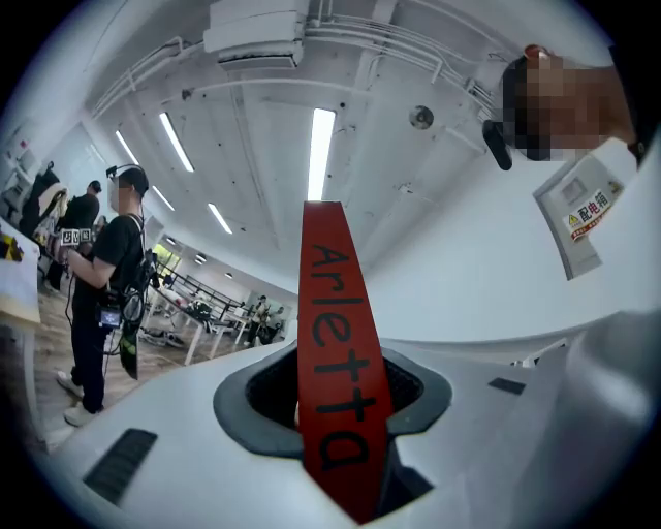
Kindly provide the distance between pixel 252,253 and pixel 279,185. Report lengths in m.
about 3.44 metres
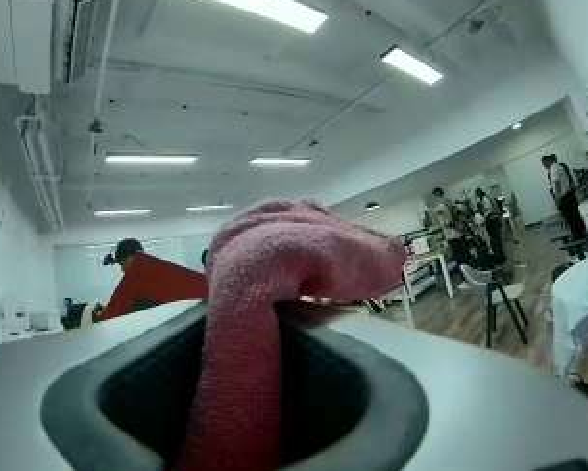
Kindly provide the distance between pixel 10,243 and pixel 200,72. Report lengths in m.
about 3.24 metres
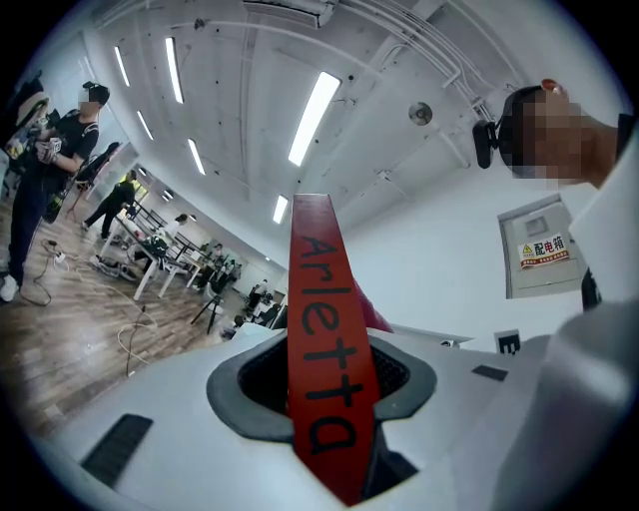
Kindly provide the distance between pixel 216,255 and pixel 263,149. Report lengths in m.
about 4.02 metres
